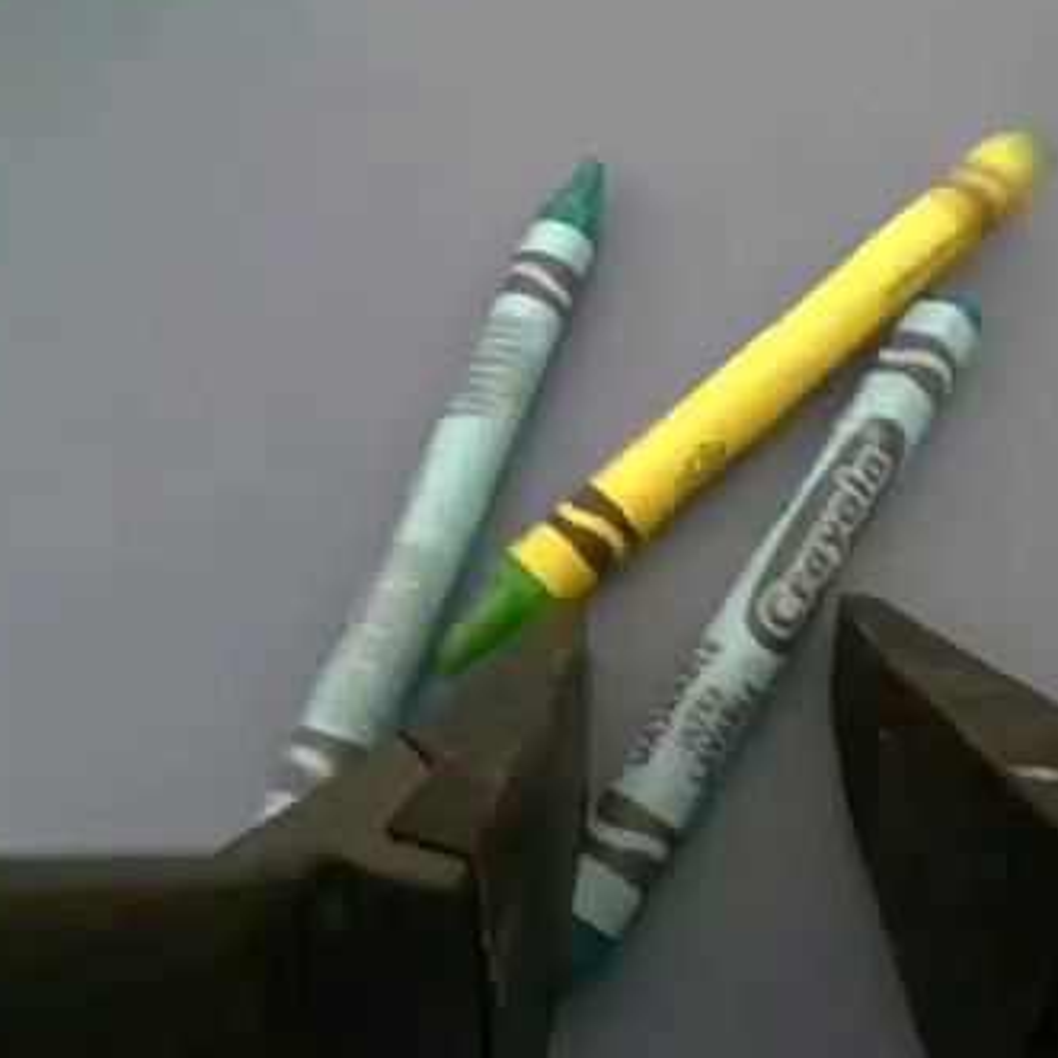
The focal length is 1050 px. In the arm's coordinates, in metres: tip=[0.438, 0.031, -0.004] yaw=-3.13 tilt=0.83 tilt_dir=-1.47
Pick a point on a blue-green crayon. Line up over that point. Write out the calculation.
Blue-green crayon: at (768, 586)
Spot straight below the gripper: (722, 654)
Offset right in the picture ≈ 0.005 m
Offset up in the picture ≈ 0.007 m
Picture right, in the arm's axes = (cos(yaw), sin(yaw)) = (cos(-3.13), sin(-3.13)) = (-1.000, -0.012)
Picture up, in the arm's axes = (-sin(yaw), cos(yaw)) = (0.012, -1.000)
Move = offset right * picture right + offset up * picture up = 0.005 * (-1.000, -0.012) + 0.007 * (0.012, -1.000) = (-0.005, -0.007) m
Goal = tip + move = (0.438, 0.031) + (-0.005, -0.007) = (0.433, 0.024) m
Length of the move = sqrt((-0.005)^2 + (-0.007)^2) = 0.009 m
Lined up before moving (within 0.02 m)? 0.009 < 0.02, so yes
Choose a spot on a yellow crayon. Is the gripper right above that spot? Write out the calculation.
Yellow crayon: at (743, 388)
Spot straight below the gripper: (722, 654)
Offset right in the picture ≈ 0.003 m
Offset up in the picture ≈ 0.029 m
Picture right, in the arm's axes = (cos(yaw), sin(yaw)) = (cos(-3.13), sin(-3.13)) = (-1.000, -0.012)
Picture up, in the arm's axes = (-sin(yaw), cos(yaw)) = (0.012, -1.000)
Move = offset right * picture right + offset up * picture up = 0.003 * (-1.000, -0.012) + 0.029 * (0.012, -1.000) = (-0.003, -0.029) m
Goal = tip + move = (0.438, 0.031) + (-0.003, -0.029) = (0.435, 0.002) m
Length of the move = sqrt((-0.003)^2 + (-0.029)^2) = 0.029 m
Lined up (within 0.02 m)? 0.029 >= 0.02, so no
